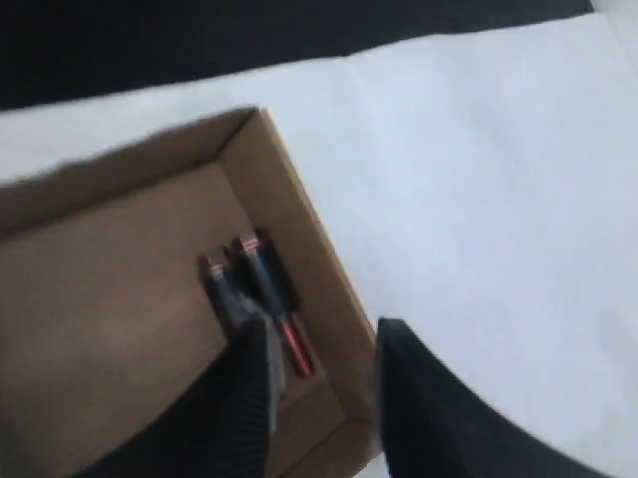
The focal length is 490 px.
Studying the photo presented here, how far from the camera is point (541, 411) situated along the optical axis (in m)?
0.34

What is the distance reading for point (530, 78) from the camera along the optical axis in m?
0.42

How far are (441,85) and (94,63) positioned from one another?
9.24 inches

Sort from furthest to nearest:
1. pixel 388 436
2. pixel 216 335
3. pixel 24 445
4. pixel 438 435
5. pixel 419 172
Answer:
pixel 419 172 → pixel 216 335 → pixel 24 445 → pixel 388 436 → pixel 438 435

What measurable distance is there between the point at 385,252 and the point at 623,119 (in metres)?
0.33

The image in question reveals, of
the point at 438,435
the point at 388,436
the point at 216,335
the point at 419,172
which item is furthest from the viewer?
the point at 419,172

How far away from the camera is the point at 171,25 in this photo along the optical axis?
274 mm

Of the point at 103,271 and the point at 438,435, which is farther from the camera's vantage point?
the point at 103,271

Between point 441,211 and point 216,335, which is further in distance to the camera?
point 441,211

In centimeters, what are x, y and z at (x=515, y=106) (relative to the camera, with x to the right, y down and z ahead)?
(15.9, -9.1, 40.3)

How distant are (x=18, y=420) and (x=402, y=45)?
31.6 centimetres

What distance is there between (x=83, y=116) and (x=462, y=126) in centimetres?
25.5

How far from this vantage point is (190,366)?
24.5 cm

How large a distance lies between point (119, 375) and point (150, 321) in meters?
0.03

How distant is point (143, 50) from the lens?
10.42 inches

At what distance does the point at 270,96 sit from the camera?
29.5 centimetres

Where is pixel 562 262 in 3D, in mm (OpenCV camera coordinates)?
(188, 35, 384)

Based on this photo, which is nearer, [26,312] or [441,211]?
[26,312]

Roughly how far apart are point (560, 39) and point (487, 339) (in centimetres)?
30.1

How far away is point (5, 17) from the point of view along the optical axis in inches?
9.29

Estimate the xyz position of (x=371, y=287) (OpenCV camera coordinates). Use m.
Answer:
(0.031, 0.042, 0.298)

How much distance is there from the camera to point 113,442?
0.22 meters

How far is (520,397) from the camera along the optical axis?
0.33m
